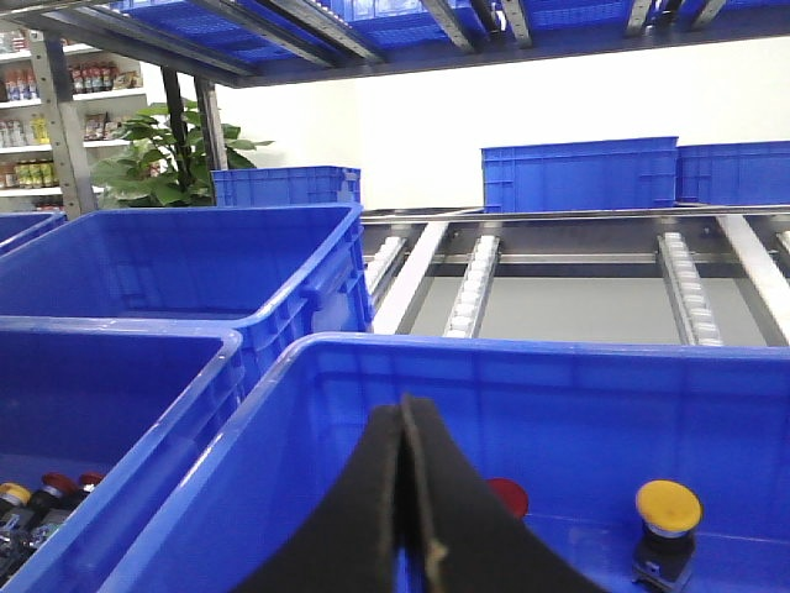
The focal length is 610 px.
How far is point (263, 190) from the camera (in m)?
1.88
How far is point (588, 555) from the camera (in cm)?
46.3
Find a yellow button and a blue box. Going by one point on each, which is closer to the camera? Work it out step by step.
Yellow button: at (668, 505), depth ≈ 40.0 cm
Blue box: at (610, 173), depth ≈ 139.5 cm
Comparison: 40.0 < 139.5
Closer: yellow button
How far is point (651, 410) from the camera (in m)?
0.43
